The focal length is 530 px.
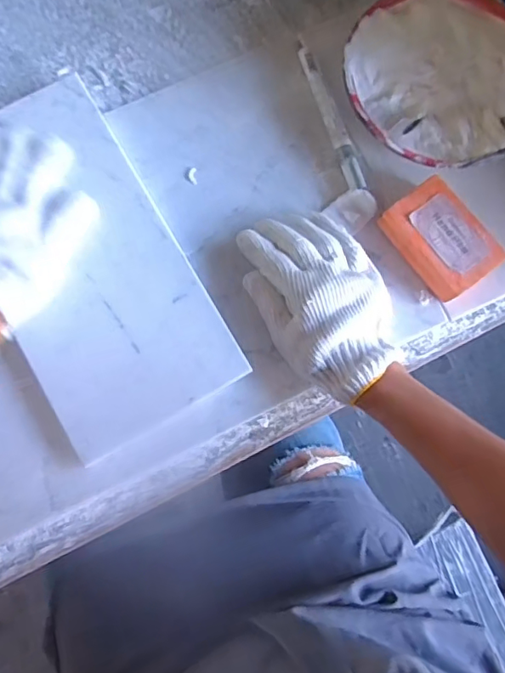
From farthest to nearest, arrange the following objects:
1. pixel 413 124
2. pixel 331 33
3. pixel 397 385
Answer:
pixel 331 33 > pixel 413 124 > pixel 397 385

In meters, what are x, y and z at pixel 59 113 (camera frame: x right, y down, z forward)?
(-0.166, -0.192, 0.445)

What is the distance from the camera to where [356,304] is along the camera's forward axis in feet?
1.34

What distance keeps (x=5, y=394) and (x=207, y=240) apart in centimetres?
21.2

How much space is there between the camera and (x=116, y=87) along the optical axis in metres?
0.49

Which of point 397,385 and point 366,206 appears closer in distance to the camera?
point 397,385

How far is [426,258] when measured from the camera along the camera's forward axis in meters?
0.45

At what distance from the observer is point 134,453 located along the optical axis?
1.401ft

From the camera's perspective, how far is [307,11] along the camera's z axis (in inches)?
20.19

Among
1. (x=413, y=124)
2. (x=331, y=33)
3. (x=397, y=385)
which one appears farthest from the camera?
(x=331, y=33)

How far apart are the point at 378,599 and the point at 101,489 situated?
0.847 feet

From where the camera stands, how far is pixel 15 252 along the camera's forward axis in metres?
0.39

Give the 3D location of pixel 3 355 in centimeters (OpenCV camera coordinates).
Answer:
(-20.5, 1.6, 42.9)

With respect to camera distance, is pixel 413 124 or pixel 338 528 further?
pixel 338 528

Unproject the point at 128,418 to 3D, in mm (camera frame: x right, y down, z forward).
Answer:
(-100, 66, 424)

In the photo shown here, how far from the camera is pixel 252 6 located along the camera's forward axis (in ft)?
1.68

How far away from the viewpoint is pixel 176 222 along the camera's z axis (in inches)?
17.73

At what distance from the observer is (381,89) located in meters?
0.45

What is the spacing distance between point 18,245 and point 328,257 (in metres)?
0.24

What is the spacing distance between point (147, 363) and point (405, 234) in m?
0.24

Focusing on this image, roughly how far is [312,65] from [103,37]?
0.665 feet

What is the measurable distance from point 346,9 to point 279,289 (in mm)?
298
